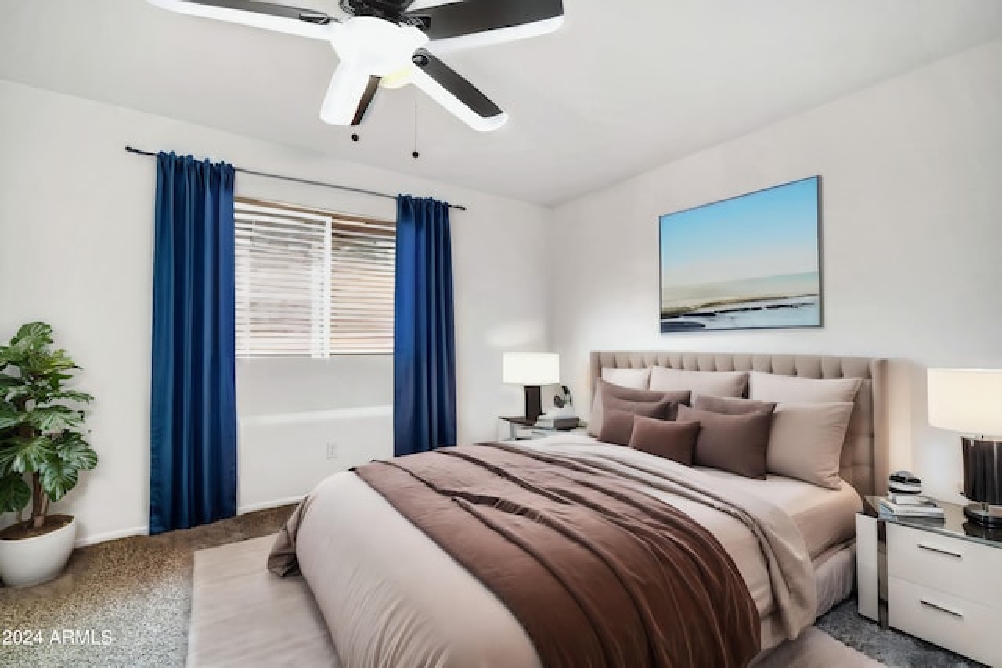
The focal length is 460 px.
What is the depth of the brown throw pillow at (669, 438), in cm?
248.0
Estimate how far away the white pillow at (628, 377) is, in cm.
340.6
